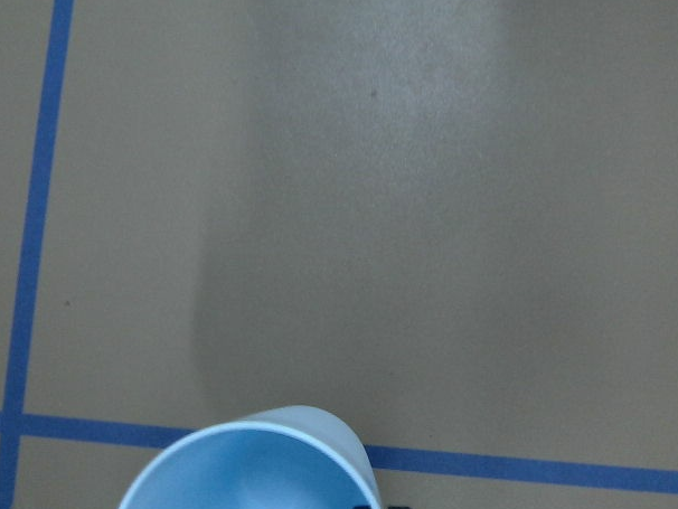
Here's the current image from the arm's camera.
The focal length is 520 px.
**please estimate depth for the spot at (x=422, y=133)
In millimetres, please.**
241 millimetres

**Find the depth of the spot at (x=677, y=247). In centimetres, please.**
23.3 centimetres

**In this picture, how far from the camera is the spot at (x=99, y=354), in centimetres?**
24.0 centimetres

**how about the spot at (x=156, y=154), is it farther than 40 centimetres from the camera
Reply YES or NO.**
NO

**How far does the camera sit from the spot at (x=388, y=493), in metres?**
0.231 metres

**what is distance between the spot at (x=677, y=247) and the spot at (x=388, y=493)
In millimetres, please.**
171 millimetres

